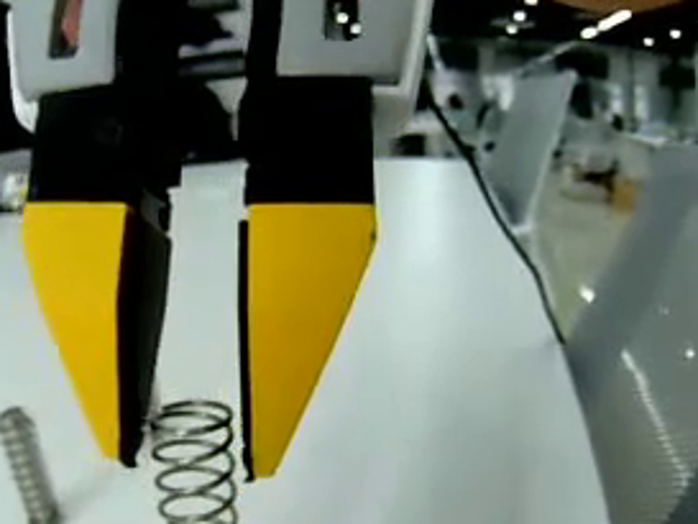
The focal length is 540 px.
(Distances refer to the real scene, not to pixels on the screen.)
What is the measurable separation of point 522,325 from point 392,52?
1.189 feet

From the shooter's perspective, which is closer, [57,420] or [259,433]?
[259,433]

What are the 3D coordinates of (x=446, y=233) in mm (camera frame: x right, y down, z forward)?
(128, -38, 703)

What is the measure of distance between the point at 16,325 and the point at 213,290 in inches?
7.34

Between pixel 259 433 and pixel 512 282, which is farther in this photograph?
pixel 512 282

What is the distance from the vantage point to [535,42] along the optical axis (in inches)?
184.93

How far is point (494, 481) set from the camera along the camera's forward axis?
0.235m

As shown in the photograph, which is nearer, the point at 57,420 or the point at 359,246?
the point at 359,246

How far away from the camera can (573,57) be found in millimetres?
4516

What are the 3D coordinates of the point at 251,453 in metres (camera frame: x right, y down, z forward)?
(-0.015, 0.031, 0.084)

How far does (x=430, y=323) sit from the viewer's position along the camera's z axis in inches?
16.44

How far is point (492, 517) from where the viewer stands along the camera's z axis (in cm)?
21.1

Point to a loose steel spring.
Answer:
(195,515)

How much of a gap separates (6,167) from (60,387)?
3.938ft

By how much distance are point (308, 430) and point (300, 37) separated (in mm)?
226

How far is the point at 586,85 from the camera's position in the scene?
4482 millimetres

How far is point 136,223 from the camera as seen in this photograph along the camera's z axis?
85 millimetres

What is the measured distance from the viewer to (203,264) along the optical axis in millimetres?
582
